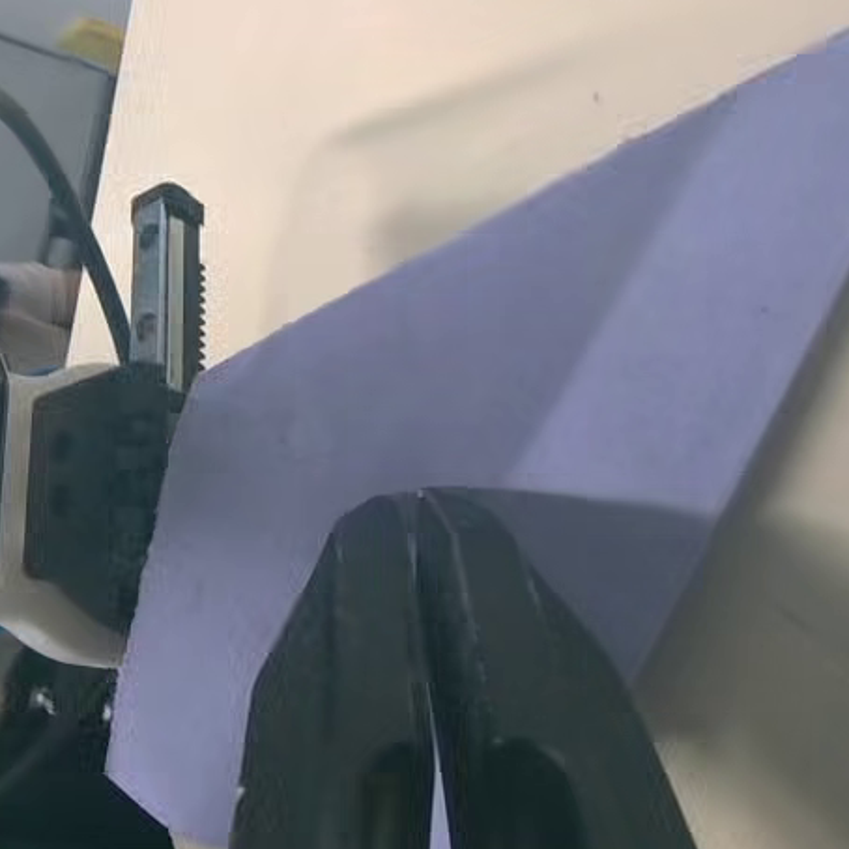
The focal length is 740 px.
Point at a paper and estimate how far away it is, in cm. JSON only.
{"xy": [591, 358], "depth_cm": 9.8}
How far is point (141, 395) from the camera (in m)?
0.145
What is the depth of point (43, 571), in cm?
13.2
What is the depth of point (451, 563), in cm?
7.4
